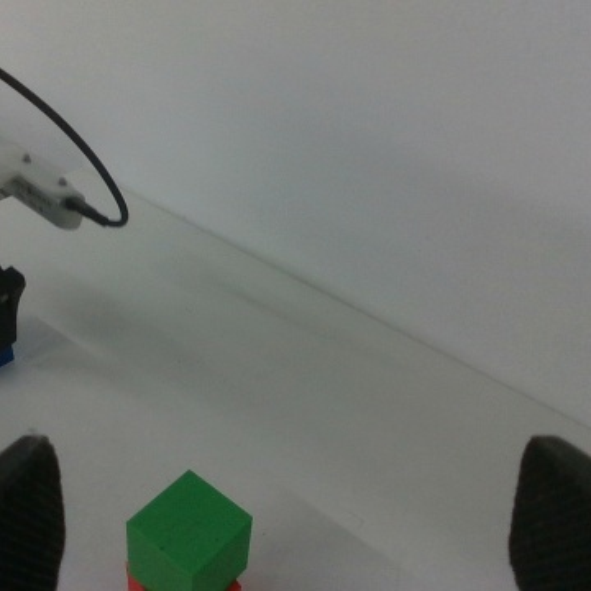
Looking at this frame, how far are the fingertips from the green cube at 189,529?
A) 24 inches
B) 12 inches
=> B
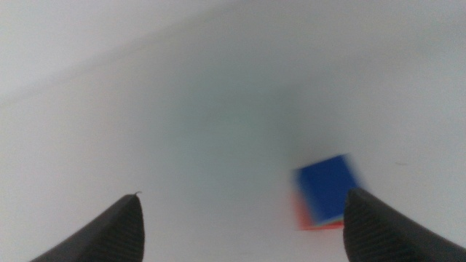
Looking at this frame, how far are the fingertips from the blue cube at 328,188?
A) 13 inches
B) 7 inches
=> B
